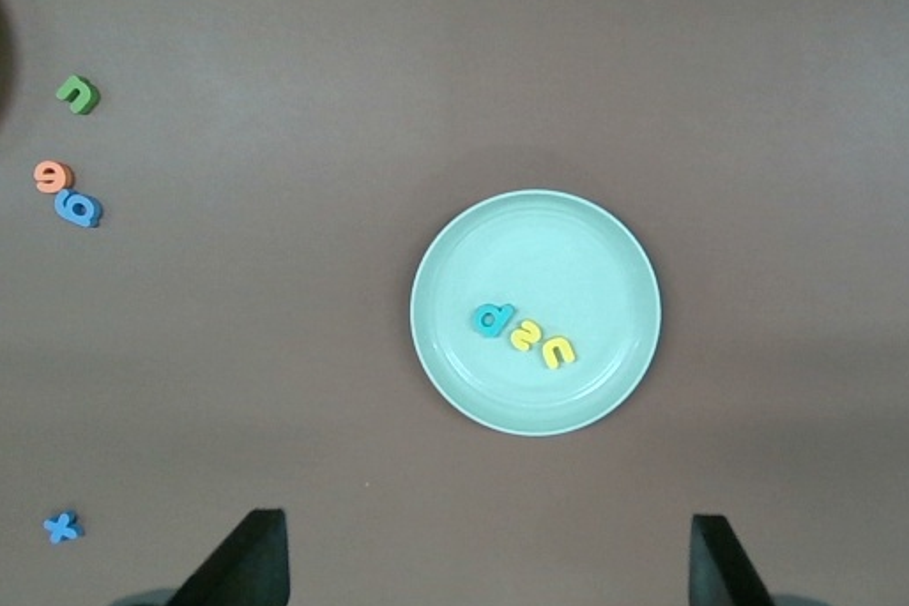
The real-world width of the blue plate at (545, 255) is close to 199mm.
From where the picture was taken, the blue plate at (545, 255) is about 555mm away.
